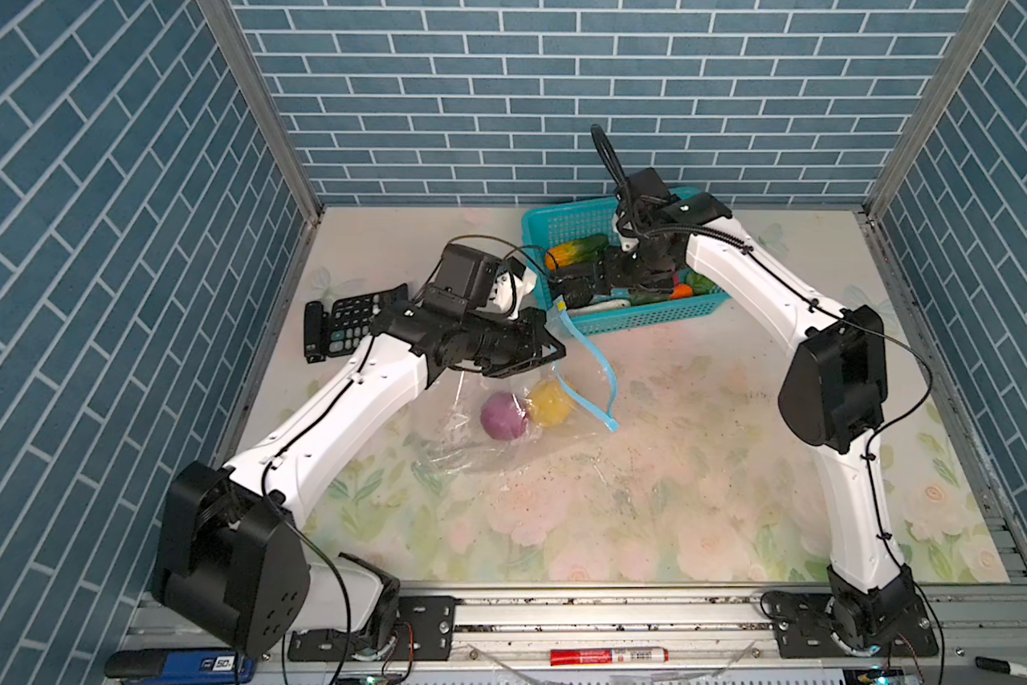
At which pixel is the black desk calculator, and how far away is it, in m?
(347, 313), 1.048 m
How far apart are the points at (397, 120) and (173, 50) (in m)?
0.357
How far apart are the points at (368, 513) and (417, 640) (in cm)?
18.7
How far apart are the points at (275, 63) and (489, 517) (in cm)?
81.8
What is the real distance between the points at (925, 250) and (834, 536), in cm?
67.3
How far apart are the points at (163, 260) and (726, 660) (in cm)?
91.1
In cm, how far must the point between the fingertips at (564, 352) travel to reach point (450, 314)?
21.2
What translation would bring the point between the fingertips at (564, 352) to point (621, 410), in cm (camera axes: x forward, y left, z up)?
15.9, -8.9, -11.9
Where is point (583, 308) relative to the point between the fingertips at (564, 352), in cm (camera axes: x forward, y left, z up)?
22.3, -2.9, 4.0
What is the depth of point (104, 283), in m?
0.707
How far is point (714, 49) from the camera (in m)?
0.996
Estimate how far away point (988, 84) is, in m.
0.953
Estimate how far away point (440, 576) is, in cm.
79.6
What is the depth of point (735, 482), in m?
0.878
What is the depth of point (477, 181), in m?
1.218
